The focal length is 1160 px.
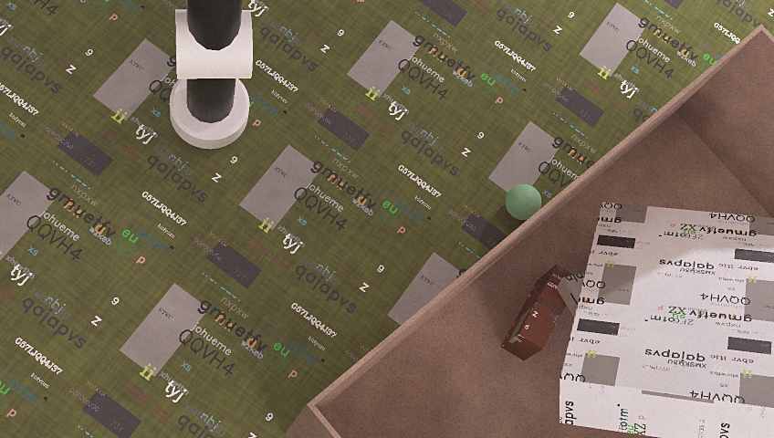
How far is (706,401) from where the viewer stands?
3.273 feet

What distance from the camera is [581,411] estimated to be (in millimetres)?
1046

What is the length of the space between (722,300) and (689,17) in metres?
0.46

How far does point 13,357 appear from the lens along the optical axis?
3.828 feet

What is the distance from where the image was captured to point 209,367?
1.20 meters

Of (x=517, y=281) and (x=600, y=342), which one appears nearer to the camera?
(x=600, y=342)

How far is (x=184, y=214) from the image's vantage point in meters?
1.24

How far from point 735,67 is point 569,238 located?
257mm

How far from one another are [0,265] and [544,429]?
0.59 metres

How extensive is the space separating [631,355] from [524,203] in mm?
272

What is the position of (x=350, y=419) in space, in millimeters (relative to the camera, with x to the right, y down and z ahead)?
(-37, 208, 1203)

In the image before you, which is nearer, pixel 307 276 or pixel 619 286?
pixel 619 286

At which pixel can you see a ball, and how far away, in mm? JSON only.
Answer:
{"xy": [523, 202], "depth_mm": 1269}

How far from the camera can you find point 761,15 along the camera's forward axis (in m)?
1.44

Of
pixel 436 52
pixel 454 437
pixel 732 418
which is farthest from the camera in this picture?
pixel 436 52

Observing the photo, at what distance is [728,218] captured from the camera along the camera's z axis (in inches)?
47.37

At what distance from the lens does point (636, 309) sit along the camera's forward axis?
3.600 feet

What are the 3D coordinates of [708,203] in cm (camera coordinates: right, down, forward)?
(37.3, -1.7, 134.6)
